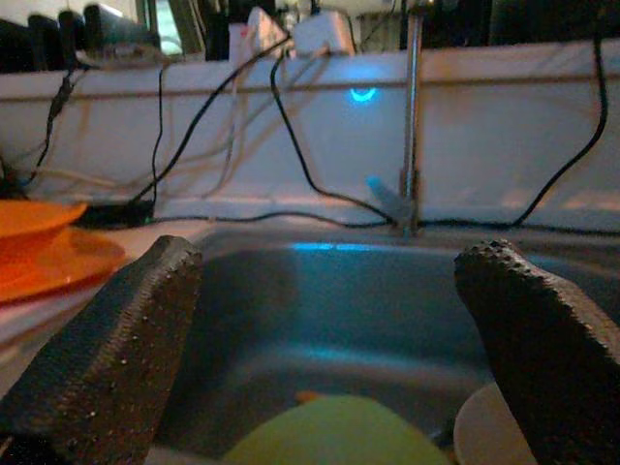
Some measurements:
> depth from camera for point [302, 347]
That's 503 millimeters.
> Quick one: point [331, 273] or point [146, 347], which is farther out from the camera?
That's point [331, 273].
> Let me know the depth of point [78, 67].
Roughly 605 millimeters from the viewpoint.
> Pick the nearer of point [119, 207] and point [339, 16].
Point [339, 16] is closer to the camera.
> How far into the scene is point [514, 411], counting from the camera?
I'd say 78 millimeters.
